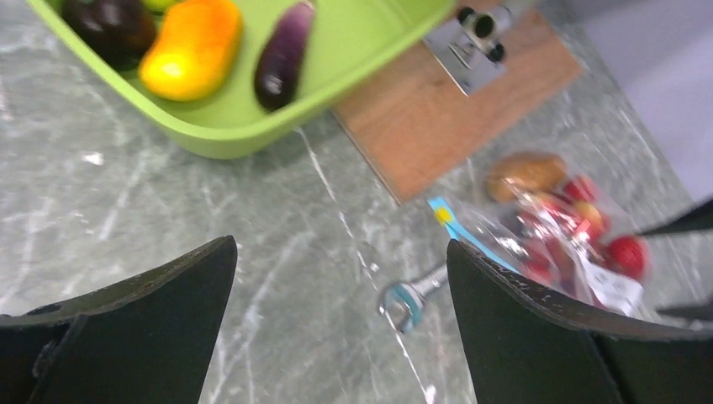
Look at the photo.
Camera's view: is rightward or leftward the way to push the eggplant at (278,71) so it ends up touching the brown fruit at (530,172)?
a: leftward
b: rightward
b
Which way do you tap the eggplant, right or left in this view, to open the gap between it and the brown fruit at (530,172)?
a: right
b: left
b
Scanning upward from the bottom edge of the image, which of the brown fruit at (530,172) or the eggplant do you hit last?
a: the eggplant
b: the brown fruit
a
